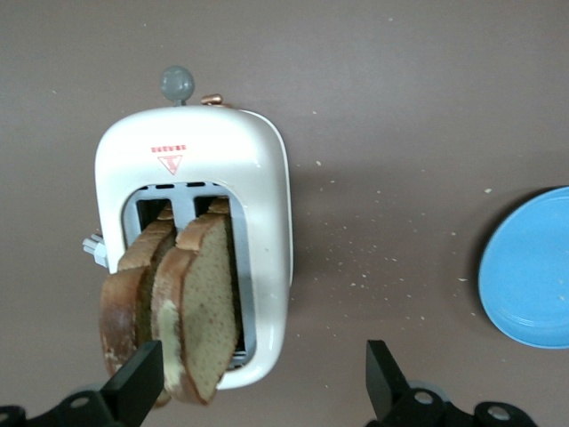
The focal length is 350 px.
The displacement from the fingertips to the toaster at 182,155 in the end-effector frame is 0.06 meters to the left, 0.10 meters up and 0.07 meters forward.
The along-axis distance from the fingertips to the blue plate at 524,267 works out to 0.24 meters.
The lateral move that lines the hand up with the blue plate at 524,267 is 0.29 meters to the right.
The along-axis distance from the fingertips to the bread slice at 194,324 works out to 0.03 meters.
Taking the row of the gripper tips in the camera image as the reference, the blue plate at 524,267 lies above it.
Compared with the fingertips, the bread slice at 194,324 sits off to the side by 0.04 meters to the left.
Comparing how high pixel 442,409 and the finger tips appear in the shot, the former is lower.
